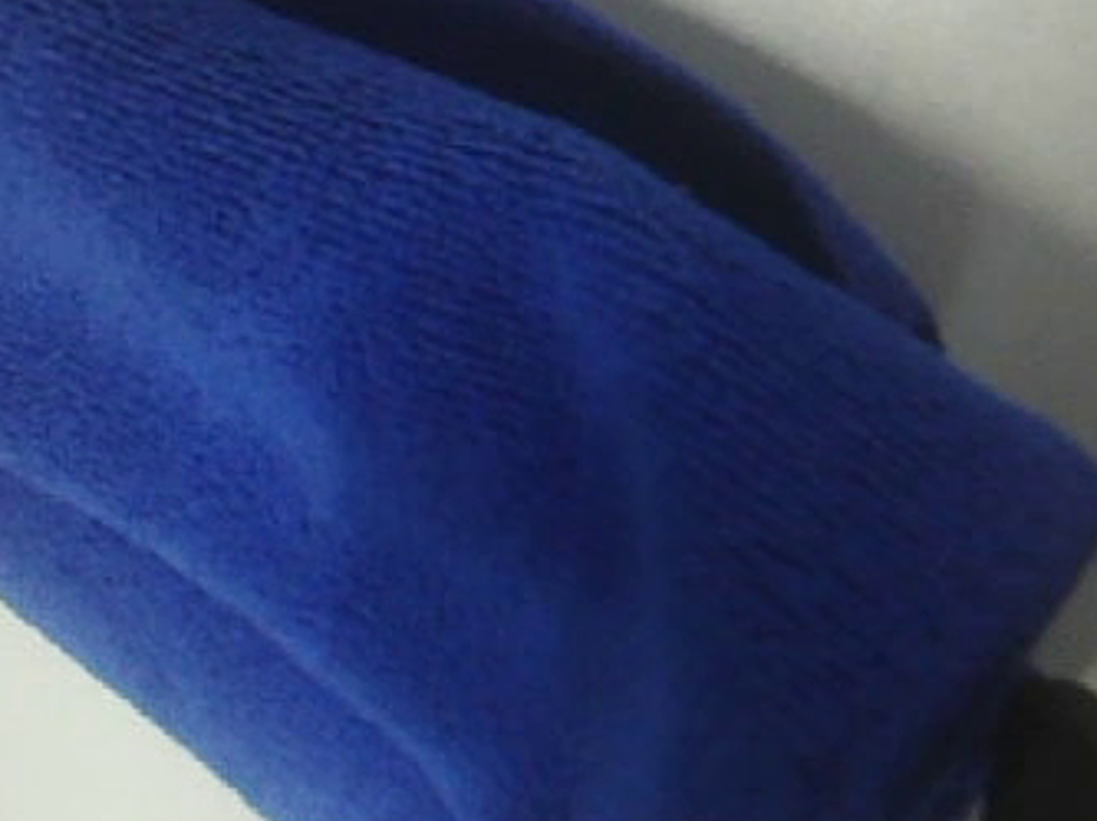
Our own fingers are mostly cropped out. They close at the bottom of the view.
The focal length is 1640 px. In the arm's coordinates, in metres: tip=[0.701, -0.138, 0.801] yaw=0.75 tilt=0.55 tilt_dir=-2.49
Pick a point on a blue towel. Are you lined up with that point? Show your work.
Blue towel: pixel (331, 328)
Where the gripper would land: (469, 796)
Offset right in the picture ≈ -0.014 m
Offset up in the picture ≈ 0.033 m
Picture right, in the arm's axes = (cos(yaw), sin(yaw)) = (cos(0.75), sin(0.75)) = (0.732, 0.682)
Picture up, in the arm's axes = (-sin(yaw), cos(yaw)) = (-0.682, 0.732)
Move = offset right × picture right + offset up × picture up = -0.014 × (0.732, 0.682) + 0.033 × (-0.682, 0.732) = (-0.033, 0.015) m
Target = tip + move = (0.701, -0.138) + (-0.033, 0.015) = (0.668, -0.123) m
Distance to move = √((-0.033)² + 0.015²) = 0.036 m
Lined up (within 0.02 m)? 0.036 ≥ 0.02, so no
